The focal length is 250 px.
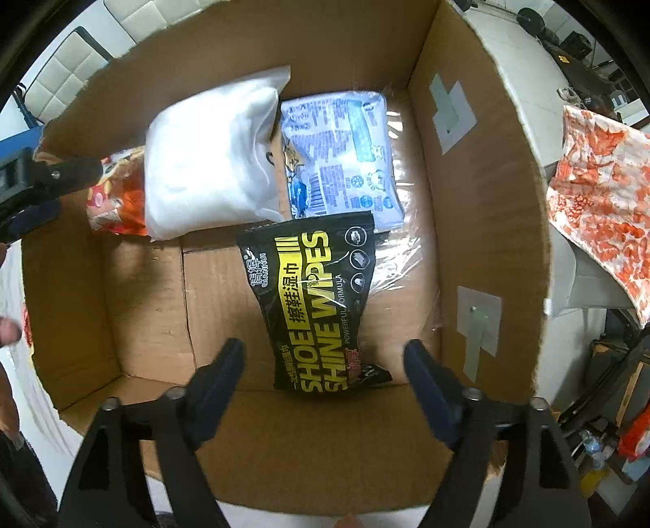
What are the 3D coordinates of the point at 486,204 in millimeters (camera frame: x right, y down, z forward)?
(81, -35, 102)

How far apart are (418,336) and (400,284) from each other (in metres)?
0.042

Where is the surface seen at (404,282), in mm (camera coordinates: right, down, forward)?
(59, 5, 175)

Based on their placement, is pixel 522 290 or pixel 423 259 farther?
pixel 423 259

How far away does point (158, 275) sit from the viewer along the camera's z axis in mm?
193

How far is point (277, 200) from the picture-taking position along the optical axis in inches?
6.47

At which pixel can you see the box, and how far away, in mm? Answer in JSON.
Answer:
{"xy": [479, 203], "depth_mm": 107}

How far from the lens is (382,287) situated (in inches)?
6.95

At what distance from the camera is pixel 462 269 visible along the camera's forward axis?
136 millimetres

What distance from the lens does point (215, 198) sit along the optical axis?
134mm

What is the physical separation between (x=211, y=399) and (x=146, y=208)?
0.147 meters

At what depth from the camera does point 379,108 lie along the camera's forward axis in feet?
0.432

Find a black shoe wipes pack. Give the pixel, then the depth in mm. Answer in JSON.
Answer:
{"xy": [317, 301], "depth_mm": 147}

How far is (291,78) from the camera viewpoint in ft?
0.481

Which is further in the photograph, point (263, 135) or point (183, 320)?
point (183, 320)

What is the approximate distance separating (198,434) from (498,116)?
6.68 inches

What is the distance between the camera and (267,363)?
0.190 metres

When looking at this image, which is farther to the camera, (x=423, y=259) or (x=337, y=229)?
(x=423, y=259)

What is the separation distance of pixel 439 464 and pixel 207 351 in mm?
192
